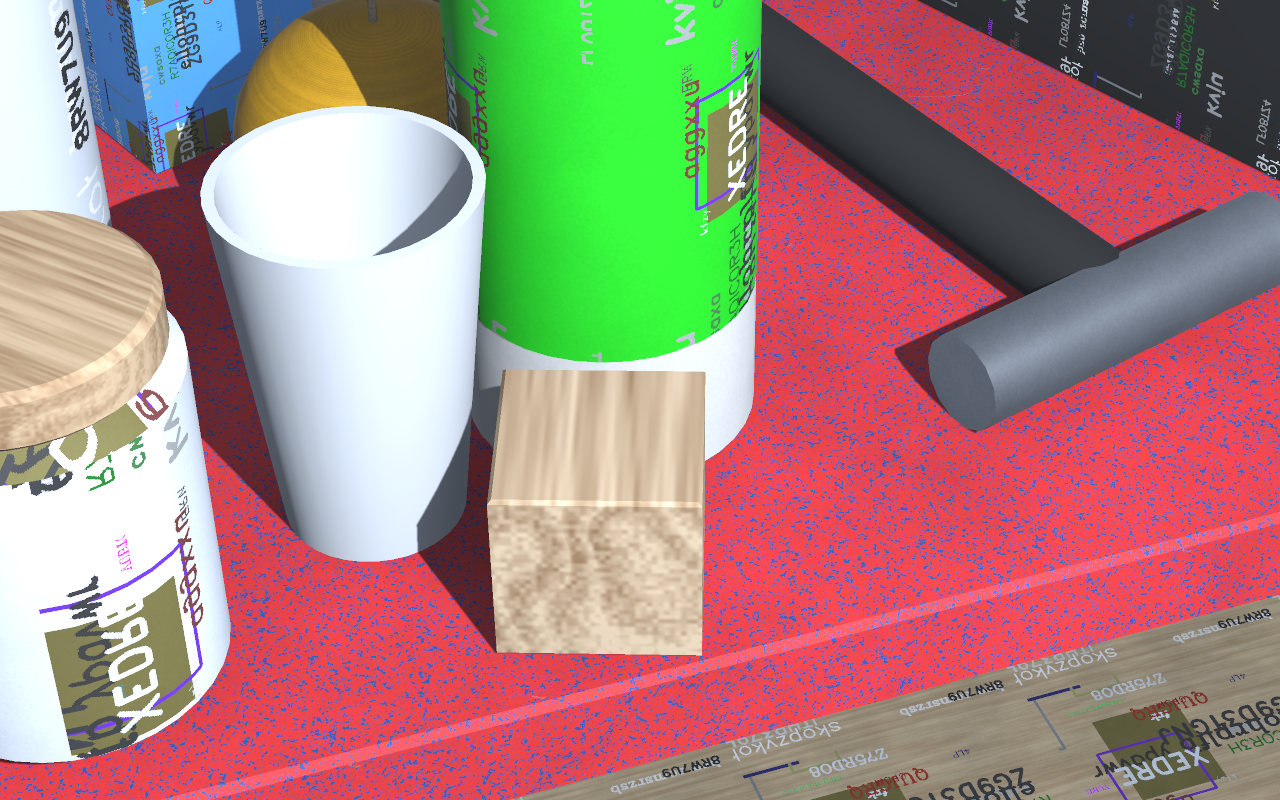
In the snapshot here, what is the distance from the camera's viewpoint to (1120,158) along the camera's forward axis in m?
0.770

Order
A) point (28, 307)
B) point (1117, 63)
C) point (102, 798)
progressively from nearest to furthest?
point (28, 307), point (102, 798), point (1117, 63)

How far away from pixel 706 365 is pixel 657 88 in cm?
8.7

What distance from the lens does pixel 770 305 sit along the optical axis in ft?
2.352

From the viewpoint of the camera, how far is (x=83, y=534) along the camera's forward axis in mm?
542

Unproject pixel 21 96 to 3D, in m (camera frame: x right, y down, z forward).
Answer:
(-0.153, -0.075, 0.642)

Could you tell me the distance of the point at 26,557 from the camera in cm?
54.1

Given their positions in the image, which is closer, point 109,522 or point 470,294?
point 109,522

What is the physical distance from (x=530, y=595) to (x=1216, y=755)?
1249 mm

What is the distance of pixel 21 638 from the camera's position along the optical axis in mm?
555

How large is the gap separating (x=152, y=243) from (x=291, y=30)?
85 mm

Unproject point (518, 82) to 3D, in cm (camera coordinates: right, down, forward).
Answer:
(-2.8, -7.2, 58.8)

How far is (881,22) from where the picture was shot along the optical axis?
832mm

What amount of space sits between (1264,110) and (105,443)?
37.5cm

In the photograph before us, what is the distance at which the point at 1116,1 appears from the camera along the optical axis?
2.545ft

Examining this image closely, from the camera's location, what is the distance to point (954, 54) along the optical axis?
32.14 inches

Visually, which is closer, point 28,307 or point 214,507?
point 28,307
